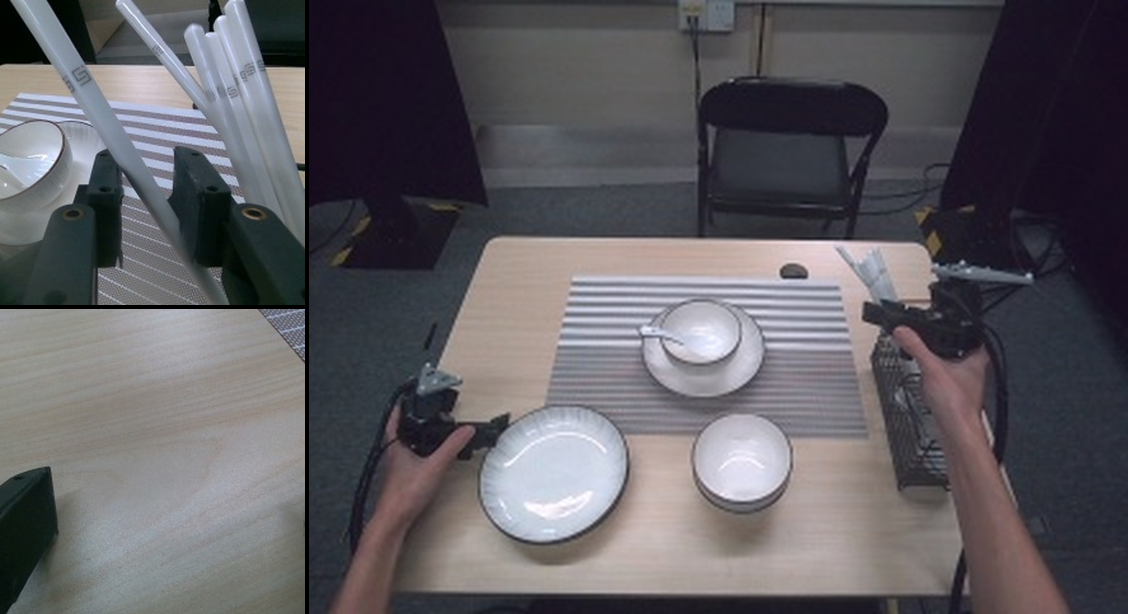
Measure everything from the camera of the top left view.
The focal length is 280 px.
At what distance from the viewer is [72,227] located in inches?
2.51

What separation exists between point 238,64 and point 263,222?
0.271ft

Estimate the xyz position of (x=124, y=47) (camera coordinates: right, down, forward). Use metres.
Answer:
(-0.204, -0.734, 1.916)

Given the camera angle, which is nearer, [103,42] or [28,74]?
[28,74]

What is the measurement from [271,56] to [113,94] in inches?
23.17

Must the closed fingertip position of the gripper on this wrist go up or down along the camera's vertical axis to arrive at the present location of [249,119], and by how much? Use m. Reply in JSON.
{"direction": "up", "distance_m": 0.023}

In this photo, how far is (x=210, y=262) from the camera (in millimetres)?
85

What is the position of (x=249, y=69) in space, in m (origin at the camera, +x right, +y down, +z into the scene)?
(0.042, -0.036, 0.125)

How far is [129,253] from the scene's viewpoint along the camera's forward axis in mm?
270

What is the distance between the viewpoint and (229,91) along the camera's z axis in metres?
0.129

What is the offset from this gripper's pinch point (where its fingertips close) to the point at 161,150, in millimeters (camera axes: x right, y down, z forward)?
(14, -11, 234)

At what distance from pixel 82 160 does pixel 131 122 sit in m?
0.090

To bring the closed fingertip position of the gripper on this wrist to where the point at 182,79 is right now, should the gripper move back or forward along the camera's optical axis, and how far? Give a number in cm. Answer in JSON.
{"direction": "forward", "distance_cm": 2.0}

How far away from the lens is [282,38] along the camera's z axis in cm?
81.4

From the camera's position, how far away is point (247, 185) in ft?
0.436

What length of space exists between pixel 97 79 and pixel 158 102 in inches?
5.83

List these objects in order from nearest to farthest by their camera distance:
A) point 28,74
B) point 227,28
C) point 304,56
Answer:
1. point 227,28
2. point 28,74
3. point 304,56

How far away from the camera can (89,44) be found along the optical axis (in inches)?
57.98

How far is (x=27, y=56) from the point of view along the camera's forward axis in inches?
67.99

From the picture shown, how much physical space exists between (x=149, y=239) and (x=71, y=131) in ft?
0.616

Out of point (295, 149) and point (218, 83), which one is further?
point (295, 149)

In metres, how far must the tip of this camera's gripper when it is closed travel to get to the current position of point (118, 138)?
0.028

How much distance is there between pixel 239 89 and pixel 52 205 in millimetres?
262

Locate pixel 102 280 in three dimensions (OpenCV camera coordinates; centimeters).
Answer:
(-4.8, 12.1, 25.8)

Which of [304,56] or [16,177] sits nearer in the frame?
[16,177]

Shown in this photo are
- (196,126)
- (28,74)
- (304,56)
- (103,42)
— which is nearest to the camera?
(196,126)

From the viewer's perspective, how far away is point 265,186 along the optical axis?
0.423ft
